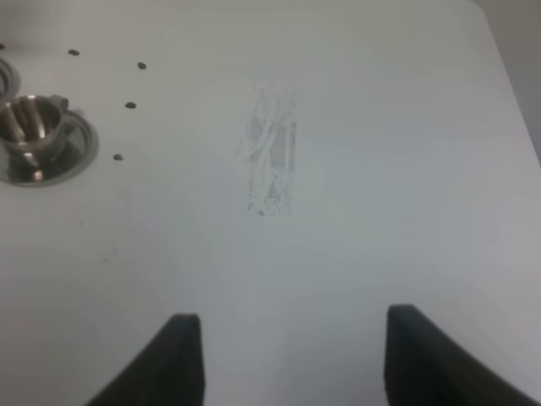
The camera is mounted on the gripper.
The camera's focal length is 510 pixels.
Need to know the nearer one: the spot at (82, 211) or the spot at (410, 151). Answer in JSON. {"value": "spot at (82, 211)"}
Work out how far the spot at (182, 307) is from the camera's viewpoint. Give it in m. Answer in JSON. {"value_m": 0.251}
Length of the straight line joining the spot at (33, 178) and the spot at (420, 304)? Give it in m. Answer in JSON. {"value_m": 0.224}
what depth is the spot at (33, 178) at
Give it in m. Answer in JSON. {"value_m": 0.293}
